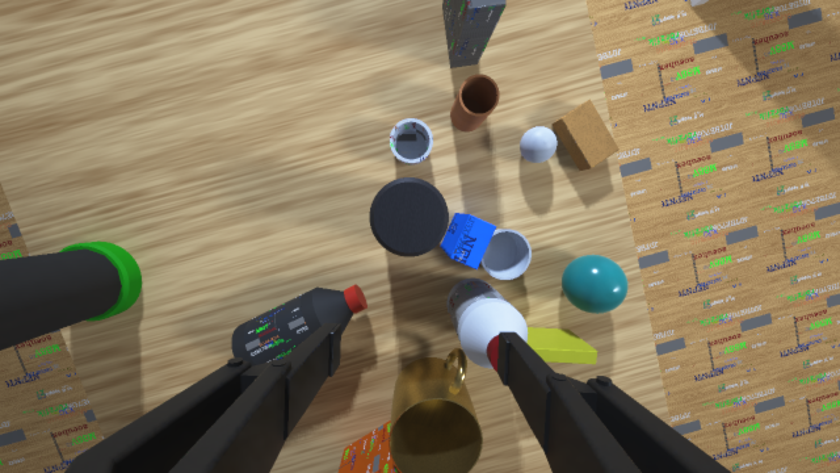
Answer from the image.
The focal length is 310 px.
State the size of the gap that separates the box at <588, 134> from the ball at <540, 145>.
1.6 cm
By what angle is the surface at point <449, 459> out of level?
90°
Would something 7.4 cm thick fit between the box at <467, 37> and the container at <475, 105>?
No
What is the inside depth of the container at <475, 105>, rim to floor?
6.1 cm
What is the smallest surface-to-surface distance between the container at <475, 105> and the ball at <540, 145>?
4.7 cm
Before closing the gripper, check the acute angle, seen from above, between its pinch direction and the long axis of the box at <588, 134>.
54°
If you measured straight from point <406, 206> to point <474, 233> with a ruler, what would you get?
7.5 cm
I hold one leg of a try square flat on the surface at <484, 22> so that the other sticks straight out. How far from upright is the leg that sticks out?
90°
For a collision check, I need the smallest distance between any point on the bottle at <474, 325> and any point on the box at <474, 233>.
3.0 cm
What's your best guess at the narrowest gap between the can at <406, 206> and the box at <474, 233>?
1.7 cm
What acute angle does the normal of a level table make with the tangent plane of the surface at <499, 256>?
90°
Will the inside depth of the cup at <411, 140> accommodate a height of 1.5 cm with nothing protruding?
Yes
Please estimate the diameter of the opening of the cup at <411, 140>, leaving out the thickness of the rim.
3.9 cm
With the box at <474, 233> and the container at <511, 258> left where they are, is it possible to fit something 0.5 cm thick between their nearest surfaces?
Yes
